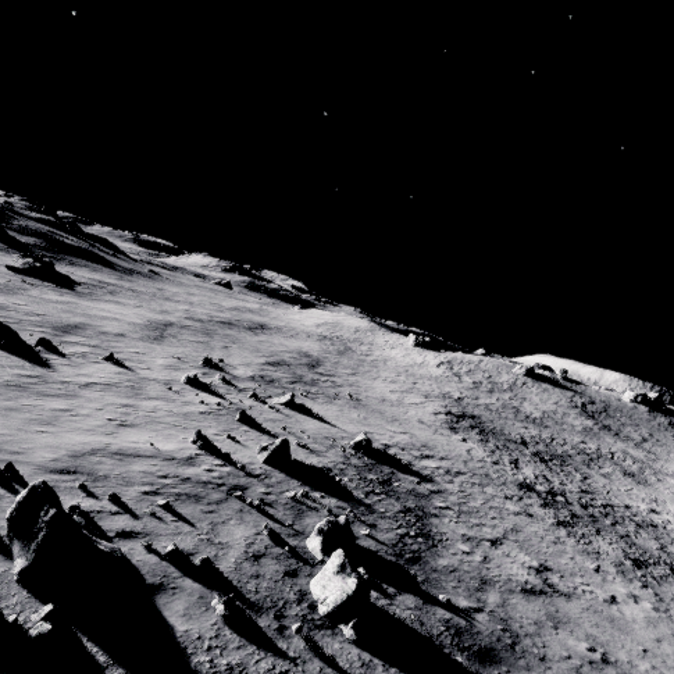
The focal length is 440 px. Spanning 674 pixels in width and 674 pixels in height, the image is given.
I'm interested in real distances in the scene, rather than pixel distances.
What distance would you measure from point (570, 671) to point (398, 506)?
28.5 feet

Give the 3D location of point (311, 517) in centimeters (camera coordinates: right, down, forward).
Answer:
(-90, 634, 1486)

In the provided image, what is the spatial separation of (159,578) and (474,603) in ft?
31.2

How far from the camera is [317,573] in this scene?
445 inches

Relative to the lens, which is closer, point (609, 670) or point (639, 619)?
point (609, 670)

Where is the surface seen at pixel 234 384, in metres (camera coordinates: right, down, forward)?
(-7.66, 3.65, 32.20)

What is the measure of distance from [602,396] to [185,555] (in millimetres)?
85109

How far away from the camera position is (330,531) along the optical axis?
12.9 metres

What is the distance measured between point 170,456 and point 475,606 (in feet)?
36.9

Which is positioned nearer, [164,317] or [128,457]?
[128,457]

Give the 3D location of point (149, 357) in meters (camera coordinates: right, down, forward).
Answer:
(-14.07, 1.72, 32.39)

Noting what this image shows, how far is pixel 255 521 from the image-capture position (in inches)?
510

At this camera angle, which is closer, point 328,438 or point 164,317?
point 328,438

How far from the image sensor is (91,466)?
12359 mm

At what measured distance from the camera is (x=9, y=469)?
33.0 feet

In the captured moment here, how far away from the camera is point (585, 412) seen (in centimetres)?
6994

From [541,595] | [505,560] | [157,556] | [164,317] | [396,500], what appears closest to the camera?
[157,556]

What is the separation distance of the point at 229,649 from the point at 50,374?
1845 centimetres

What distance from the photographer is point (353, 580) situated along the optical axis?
9.93 m

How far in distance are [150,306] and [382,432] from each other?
4397cm

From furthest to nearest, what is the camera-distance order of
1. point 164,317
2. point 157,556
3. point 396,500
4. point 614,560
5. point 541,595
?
point 164,317
point 614,560
point 396,500
point 541,595
point 157,556

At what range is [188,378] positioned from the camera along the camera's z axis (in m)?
27.9

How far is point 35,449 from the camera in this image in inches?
475
